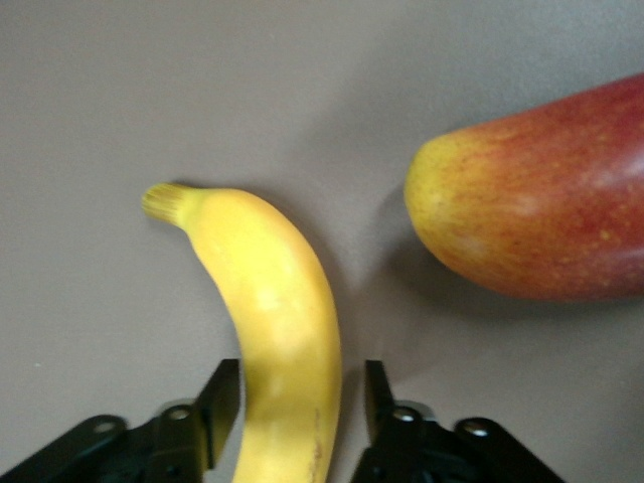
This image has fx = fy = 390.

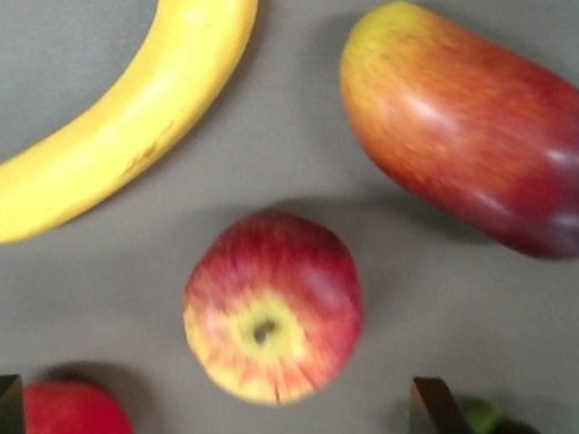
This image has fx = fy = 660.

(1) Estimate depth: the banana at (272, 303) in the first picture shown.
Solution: Close to 139 millimeters.
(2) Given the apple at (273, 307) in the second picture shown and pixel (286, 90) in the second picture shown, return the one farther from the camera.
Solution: Looks like pixel (286, 90) in the second picture shown.
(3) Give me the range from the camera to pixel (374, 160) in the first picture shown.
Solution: About 165 millimeters from the camera.
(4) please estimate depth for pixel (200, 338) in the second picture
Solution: It's 247 millimeters away.
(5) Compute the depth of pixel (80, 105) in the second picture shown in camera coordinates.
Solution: Somewhere near 294 millimeters.
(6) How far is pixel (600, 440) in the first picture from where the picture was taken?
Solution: Estimated at 154 millimeters.
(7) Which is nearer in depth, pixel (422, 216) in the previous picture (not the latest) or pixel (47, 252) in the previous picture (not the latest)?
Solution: Pixel (422, 216) in the previous picture (not the latest) is in front.
